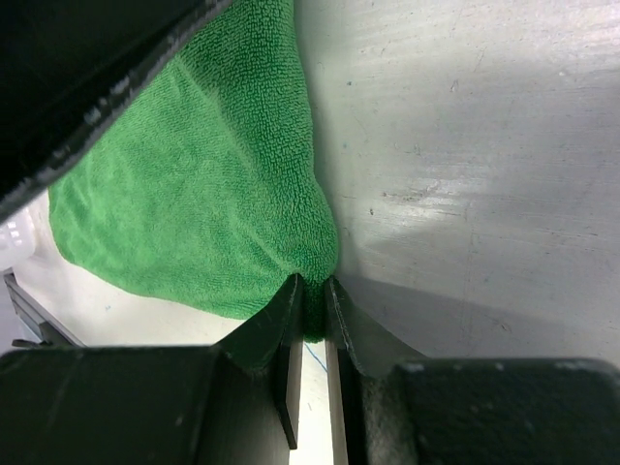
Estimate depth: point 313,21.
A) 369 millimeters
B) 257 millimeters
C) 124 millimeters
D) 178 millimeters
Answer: C
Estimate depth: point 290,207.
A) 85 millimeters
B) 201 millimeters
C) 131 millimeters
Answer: C
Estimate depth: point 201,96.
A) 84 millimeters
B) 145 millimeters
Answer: B
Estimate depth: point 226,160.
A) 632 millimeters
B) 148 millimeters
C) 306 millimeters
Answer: B
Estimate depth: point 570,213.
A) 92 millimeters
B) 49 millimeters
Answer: A
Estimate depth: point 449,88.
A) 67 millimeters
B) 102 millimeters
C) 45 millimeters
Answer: B
